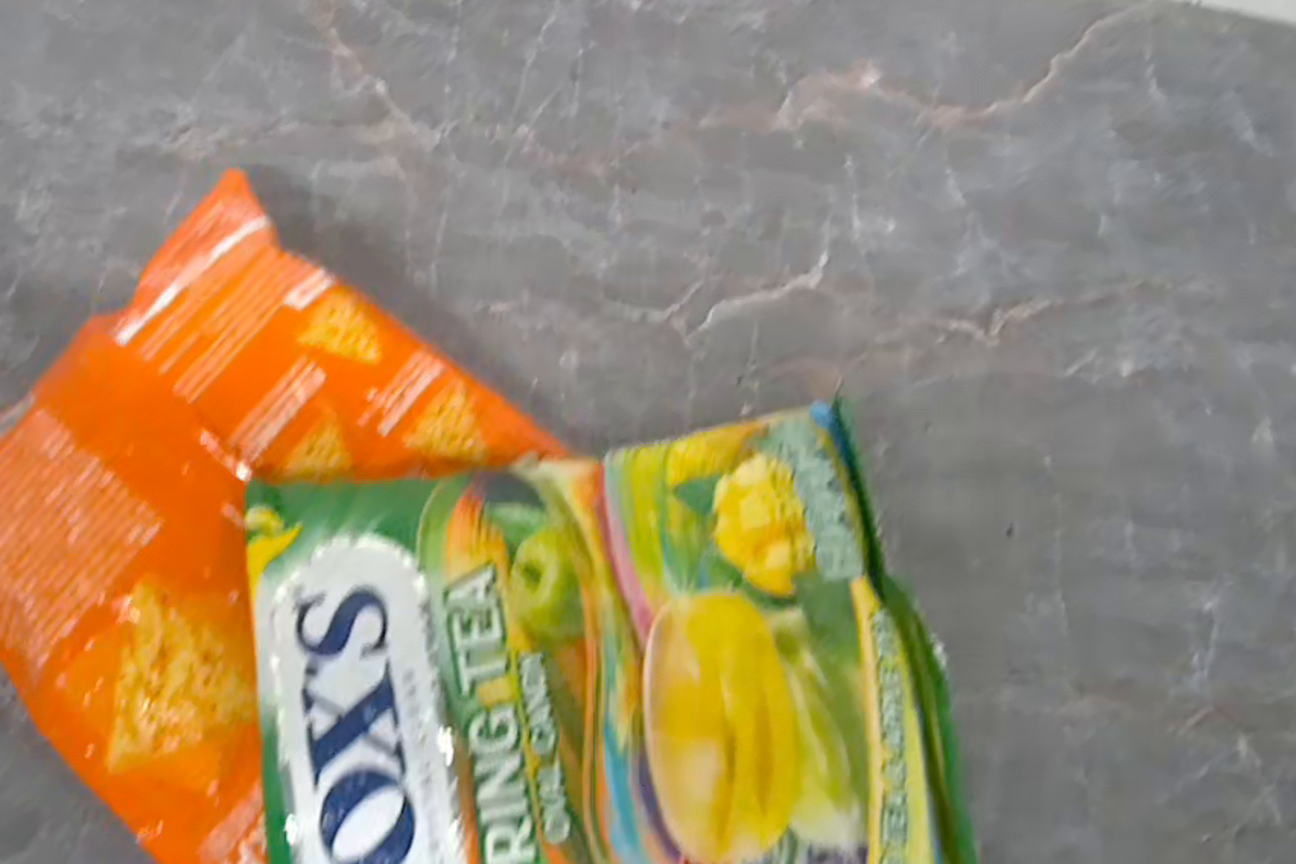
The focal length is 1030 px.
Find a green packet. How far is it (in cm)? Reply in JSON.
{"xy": [624, 840], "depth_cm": 20.4}
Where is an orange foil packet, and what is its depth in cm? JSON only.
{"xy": [66, 536], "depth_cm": 23.6}
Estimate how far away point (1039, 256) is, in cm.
27.8
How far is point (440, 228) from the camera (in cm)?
29.0
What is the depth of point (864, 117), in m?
0.295
